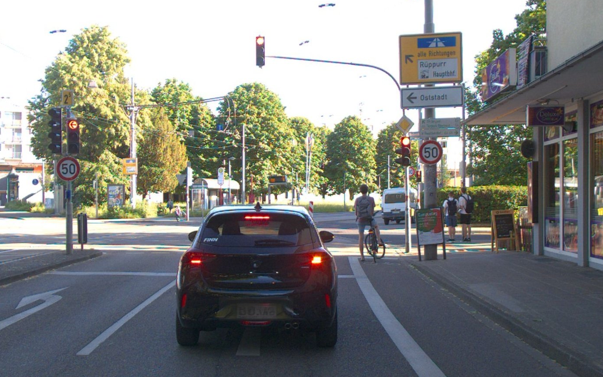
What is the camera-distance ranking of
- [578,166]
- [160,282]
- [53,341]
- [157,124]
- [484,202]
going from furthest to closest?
[157,124]
[484,202]
[578,166]
[160,282]
[53,341]

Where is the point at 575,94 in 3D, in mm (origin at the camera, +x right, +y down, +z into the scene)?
(5243, -1712, 13625)

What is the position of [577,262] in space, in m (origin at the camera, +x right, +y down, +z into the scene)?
(5.64, 1.44, 14.47)

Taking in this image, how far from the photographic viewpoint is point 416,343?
25.1ft

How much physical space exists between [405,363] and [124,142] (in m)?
60.7

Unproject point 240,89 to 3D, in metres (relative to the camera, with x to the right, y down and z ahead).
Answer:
(-6.59, -10.15, 75.53)

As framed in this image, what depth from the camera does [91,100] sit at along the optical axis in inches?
2264

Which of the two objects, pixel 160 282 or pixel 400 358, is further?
pixel 160 282

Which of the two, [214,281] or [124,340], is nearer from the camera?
[214,281]

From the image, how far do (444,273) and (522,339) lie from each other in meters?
5.59

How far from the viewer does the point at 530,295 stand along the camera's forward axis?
10.1 m

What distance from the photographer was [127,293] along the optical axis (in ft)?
37.3

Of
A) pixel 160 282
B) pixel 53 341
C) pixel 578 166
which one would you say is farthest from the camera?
pixel 578 166

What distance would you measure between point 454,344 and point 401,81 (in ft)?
36.1

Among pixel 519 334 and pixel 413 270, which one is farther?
pixel 413 270

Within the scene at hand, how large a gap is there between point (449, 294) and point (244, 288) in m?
5.55

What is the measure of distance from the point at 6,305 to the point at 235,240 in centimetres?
471

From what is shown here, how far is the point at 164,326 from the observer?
27.3 feet

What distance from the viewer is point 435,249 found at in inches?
844

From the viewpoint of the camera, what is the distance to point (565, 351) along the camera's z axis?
6.92m

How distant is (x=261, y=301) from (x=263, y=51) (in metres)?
14.6

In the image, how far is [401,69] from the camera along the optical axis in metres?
17.8

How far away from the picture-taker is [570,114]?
598 inches
